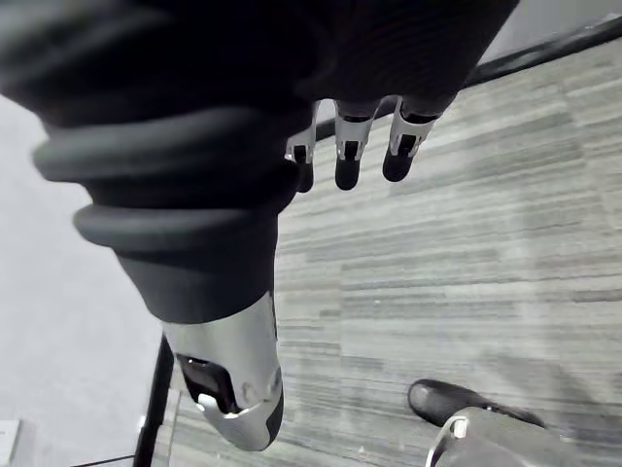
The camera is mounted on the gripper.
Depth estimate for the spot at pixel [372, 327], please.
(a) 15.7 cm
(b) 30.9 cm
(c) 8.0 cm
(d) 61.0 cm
(d)
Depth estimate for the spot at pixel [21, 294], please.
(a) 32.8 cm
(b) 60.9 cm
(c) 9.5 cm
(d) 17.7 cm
(b)
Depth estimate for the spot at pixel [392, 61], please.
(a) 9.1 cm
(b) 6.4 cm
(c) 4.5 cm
(b)
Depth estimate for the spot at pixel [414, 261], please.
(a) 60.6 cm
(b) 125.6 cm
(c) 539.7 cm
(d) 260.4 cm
(a)
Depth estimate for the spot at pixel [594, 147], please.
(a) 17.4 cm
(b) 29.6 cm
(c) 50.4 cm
(c)
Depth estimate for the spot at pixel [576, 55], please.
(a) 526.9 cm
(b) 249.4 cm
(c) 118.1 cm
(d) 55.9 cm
(d)
